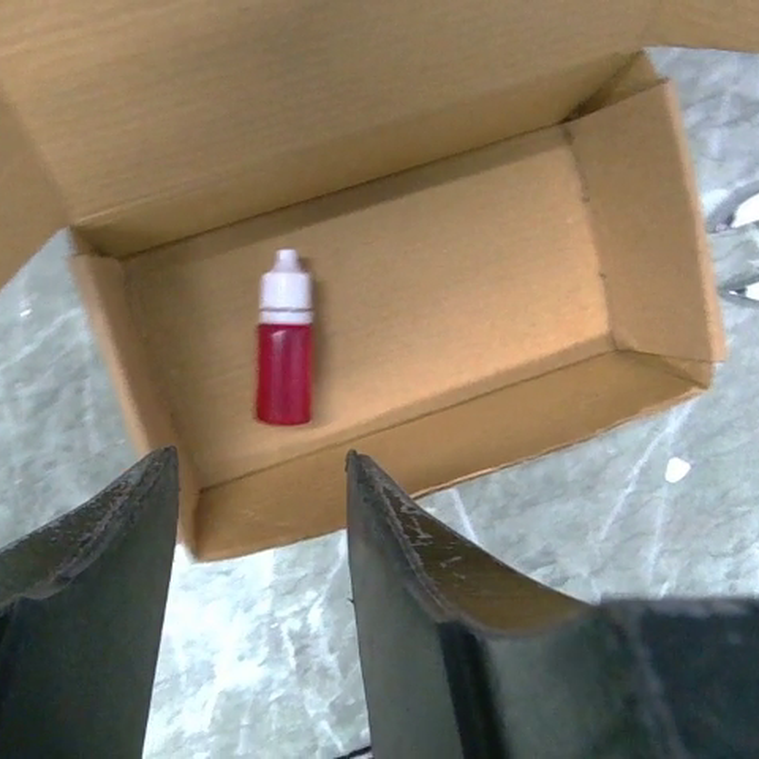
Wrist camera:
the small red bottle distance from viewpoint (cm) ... 23
